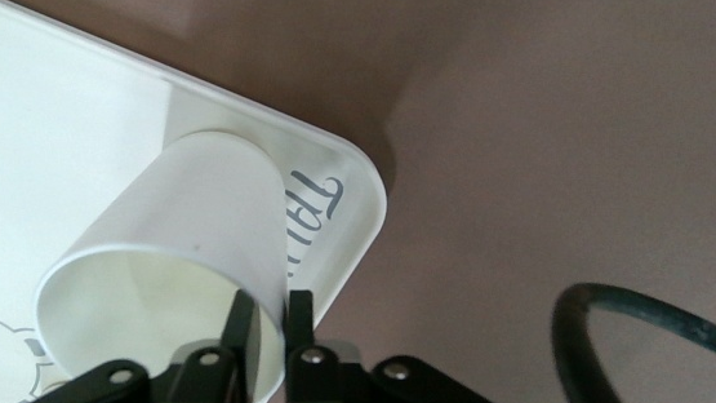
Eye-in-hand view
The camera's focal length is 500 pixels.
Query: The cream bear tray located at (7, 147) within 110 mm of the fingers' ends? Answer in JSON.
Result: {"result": false}
